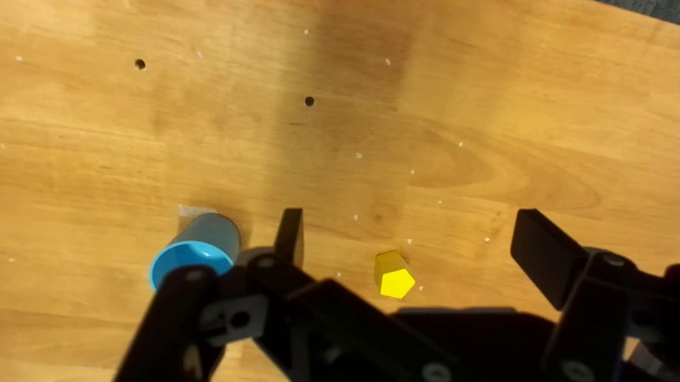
- width of the yellow block located at x=394, y=277: 43mm
- more remote of the blue cup located at x=212, y=239 and the yellow block located at x=394, y=277: the yellow block
- estimated 3D distance, the blue cup located at x=212, y=239 to the yellow block located at x=394, y=277: 207mm
